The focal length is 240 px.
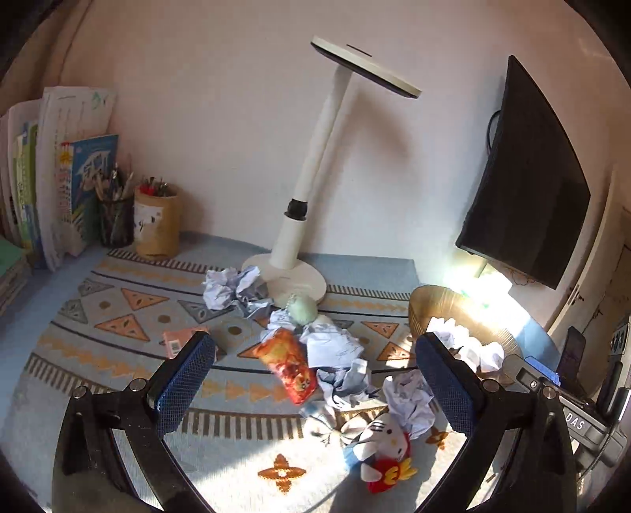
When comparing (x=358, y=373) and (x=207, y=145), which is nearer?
(x=358, y=373)

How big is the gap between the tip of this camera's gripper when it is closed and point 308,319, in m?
0.17

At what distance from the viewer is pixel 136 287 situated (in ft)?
0.97

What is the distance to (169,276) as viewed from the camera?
1.150ft

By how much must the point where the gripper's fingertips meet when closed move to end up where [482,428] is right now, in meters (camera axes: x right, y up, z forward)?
(0.050, -0.013, -0.085)

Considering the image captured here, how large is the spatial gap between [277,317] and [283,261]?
15.9 cm

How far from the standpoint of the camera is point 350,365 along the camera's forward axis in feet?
0.79

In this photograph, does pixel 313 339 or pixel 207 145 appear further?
pixel 207 145

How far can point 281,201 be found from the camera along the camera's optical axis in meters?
0.46

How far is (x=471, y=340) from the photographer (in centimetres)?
37.8

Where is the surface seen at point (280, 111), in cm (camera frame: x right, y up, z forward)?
(-5.8, 27.6, 37.6)

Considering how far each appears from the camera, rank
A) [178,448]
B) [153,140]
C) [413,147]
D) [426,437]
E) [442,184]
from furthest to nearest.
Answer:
[442,184]
[413,147]
[153,140]
[426,437]
[178,448]

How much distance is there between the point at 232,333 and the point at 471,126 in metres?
0.67

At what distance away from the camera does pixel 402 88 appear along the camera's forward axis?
0.21 m

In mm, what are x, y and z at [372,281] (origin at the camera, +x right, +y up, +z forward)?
(134, -40, 536)

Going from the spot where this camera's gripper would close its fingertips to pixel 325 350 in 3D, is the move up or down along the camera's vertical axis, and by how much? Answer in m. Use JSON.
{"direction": "down", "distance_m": 0.055}

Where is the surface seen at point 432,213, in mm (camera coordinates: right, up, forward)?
(295, 124, 538)

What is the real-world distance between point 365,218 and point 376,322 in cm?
22.8

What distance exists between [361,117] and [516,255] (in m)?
0.59

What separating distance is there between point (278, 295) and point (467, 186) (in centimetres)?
53.9

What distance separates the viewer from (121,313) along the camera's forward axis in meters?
0.24

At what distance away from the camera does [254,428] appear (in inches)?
7.59

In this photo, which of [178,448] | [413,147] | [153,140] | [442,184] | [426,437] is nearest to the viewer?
[178,448]

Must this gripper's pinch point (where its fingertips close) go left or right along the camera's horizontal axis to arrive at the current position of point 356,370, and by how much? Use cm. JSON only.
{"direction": "right", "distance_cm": 4.5}

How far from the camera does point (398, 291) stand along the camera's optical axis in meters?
0.54

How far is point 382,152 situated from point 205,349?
0.48m

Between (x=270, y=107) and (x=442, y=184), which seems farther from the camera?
(x=442, y=184)
